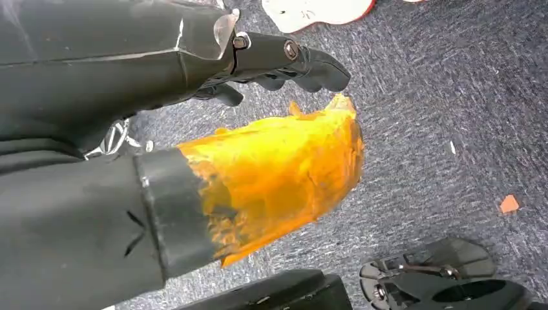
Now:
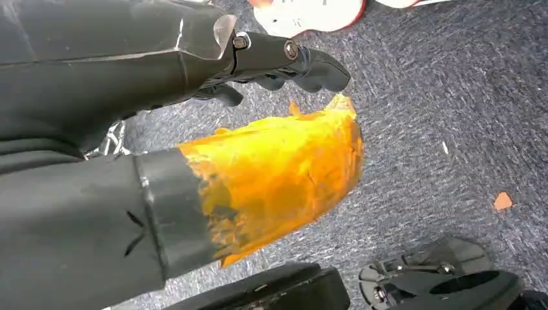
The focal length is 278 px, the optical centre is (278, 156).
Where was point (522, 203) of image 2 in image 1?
[529, 206]
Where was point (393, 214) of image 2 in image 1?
[396, 213]
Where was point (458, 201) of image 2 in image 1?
[463, 202]
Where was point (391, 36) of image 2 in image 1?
[402, 31]
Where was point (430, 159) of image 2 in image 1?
[436, 159]
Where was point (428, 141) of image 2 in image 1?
[435, 140]
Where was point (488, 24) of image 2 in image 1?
[504, 21]
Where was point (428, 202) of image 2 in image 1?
[432, 202]
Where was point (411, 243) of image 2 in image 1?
[413, 242]
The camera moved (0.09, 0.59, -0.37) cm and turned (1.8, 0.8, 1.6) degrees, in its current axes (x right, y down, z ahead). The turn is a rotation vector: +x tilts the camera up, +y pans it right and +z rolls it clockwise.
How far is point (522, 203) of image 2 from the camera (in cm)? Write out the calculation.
Match in image 1: (529, 206)
Lens distortion: small
Without the rotation = (529, 206) rotated by (-1.8, -0.8, -1.6) degrees = (525, 207)
Shift in y = 207 - 203 = 4 px, too small to triangulate
Depth ≈ 41.3 cm
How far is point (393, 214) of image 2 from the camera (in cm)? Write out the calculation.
Match in image 1: (396, 213)
Lens distortion: small
Without the rotation = (396, 213) rotated by (-1.8, -0.8, -1.6) degrees = (394, 219)
Shift in y = 219 - 214 = 5 px, too small to triangulate
Depth ≈ 50.6 cm
